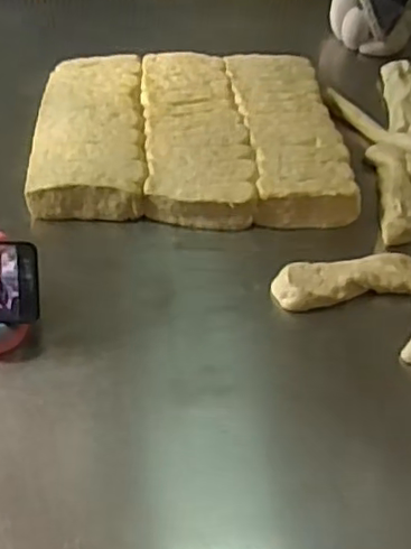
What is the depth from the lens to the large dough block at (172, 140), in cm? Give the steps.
Edge pixels: (30, 142), (348, 149)
Real size parallel to the image plane ≈ 37.9 cm
Apparent size = √((348 − 30)² + (149 − 142)²) = 318 px
Focal length ≈ 660 px
Depth = focal length × real size / apparent size = 660 × 37.9 / 318 = 78.7 cm
